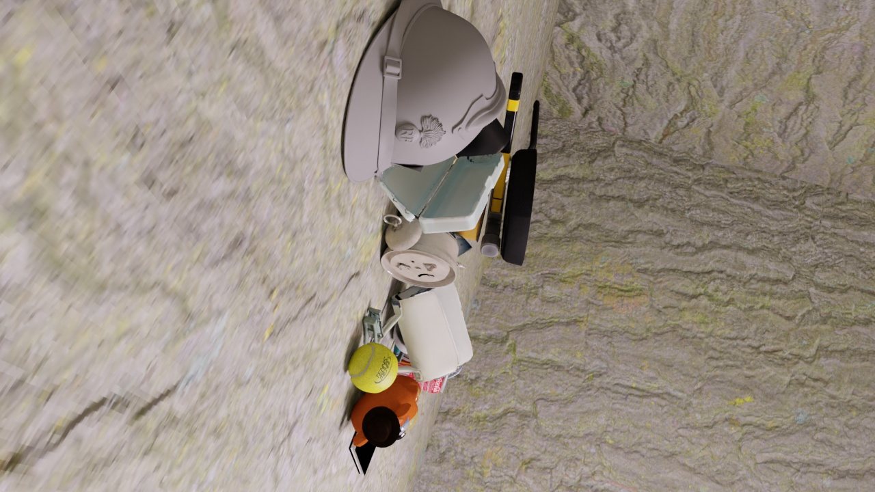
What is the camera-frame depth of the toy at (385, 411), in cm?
95.7
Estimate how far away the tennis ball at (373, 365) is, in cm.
83.7
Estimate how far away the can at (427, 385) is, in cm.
121.5
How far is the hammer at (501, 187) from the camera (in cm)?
105.7
